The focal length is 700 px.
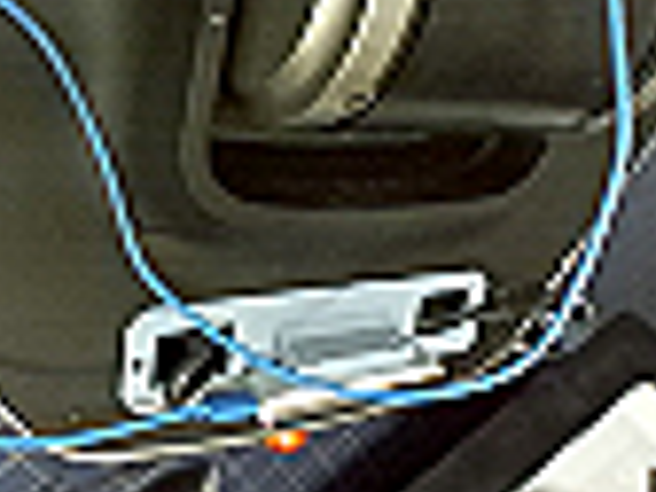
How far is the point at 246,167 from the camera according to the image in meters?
0.316

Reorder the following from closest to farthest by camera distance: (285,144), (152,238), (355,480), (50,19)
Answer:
(50,19), (152,238), (285,144), (355,480)

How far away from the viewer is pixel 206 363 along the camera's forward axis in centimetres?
31.6

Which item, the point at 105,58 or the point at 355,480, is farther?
the point at 355,480

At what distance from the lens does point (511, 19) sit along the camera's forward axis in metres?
0.231

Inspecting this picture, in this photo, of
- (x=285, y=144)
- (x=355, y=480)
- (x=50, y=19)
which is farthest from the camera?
(x=355, y=480)

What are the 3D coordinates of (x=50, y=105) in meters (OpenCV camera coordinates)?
(-0.101, -0.051, 0.249)

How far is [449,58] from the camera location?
0.752ft

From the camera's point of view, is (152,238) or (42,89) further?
(152,238)

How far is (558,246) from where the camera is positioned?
0.461 meters

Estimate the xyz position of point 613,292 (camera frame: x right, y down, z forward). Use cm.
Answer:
(51.5, 8.4, 129.7)

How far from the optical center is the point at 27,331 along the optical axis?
0.281 metres

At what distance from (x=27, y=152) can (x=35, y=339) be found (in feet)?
0.264

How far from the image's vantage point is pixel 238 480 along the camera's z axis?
939 millimetres

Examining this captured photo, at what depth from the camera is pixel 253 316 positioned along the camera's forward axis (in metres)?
0.341

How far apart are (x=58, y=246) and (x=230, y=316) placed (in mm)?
91

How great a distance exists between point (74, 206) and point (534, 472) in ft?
2.472

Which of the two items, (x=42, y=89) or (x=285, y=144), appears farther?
(x=285, y=144)

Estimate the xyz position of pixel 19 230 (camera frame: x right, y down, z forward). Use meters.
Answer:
(-0.118, -0.006, 0.262)

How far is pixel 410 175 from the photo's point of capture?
0.368 meters

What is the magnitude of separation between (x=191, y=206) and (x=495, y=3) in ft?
0.475

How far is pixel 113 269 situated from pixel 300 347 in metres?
0.106

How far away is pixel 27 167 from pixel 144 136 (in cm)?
4.5
